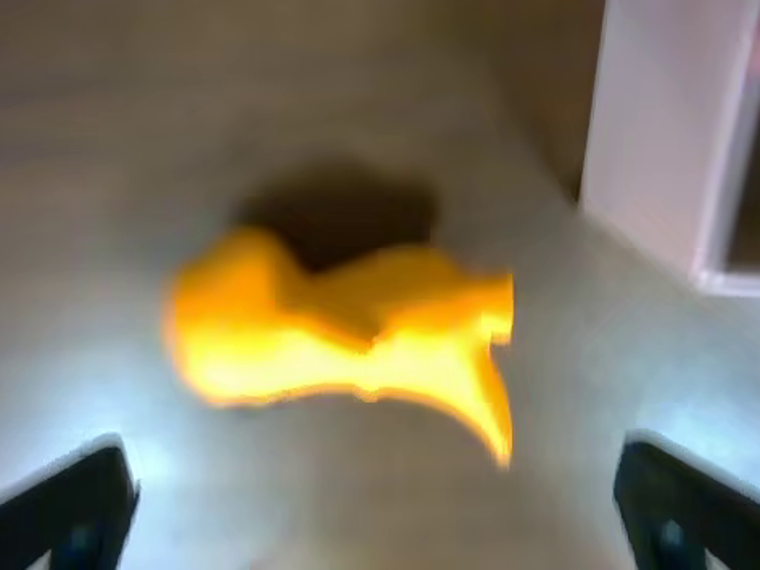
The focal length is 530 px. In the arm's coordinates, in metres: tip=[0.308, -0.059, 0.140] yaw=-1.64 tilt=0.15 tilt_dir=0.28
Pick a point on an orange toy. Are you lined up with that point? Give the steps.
Orange toy: pixel (375, 329)
Where the gripper would land: (393, 286)
Gap right in the picture ≈ -0.006 m
Gap up in the picture ≈ -0.012 m
Picture right, in the arm's axes = (cos(yaw), sin(yaw)) = (cos(-1.64), sin(-1.64)) = (-0.069, -0.998)
Picture up, in the arm's axes = (-sin(yaw), cos(yaw)) = (0.998, -0.069)
Move = gap right × picture right + gap up × picture up = -0.006 × (-0.069, -0.998) + (-0.012) × (0.998, -0.069) = (-0.012, 0.007) m
New position = tip + move = (0.308, -0.059) + (-0.012, 0.007) = (0.296, -0.052) m
Distance to move = √((-0.012)² + 0.007²) = 0.014 m
Lined up (within 0.02 m)? 0.014 < 0.02, so yes
